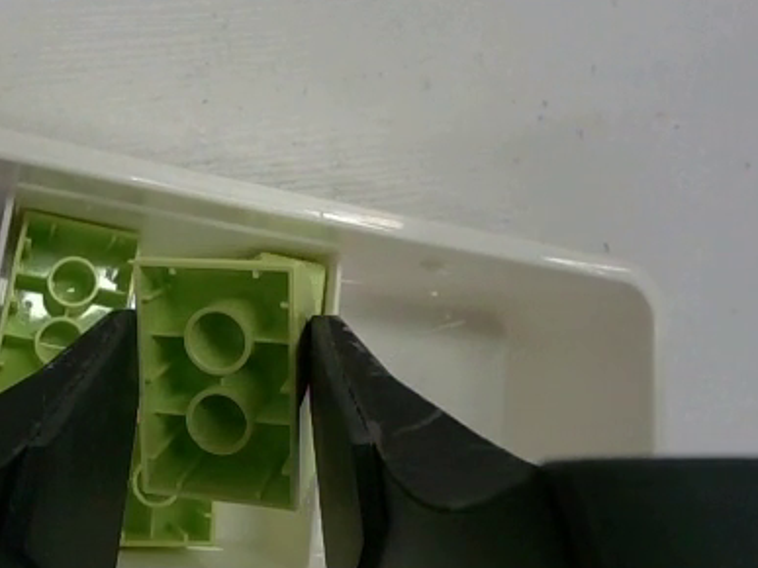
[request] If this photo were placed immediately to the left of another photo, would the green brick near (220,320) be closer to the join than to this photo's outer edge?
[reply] no
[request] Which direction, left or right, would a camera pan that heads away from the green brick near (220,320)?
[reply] right
